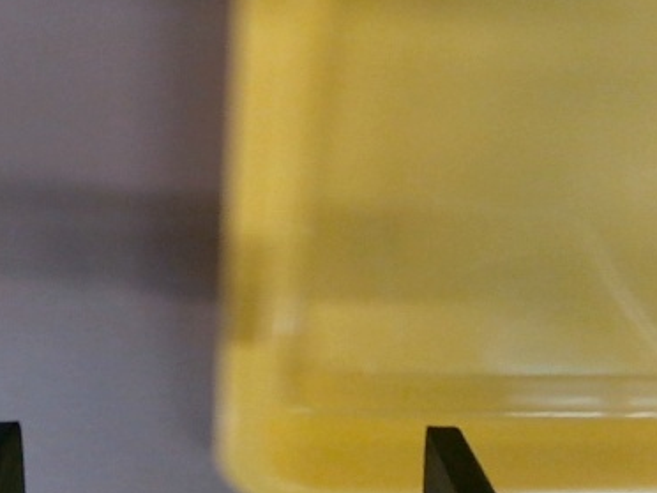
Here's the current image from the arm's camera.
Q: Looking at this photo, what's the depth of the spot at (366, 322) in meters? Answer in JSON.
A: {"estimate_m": 0.254}
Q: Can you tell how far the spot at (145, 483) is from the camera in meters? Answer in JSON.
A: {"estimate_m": 0.296}
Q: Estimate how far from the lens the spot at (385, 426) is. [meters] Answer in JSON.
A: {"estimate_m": 0.283}
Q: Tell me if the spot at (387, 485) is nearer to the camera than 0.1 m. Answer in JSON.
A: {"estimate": false}
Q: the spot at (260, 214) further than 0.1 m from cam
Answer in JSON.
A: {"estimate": true}
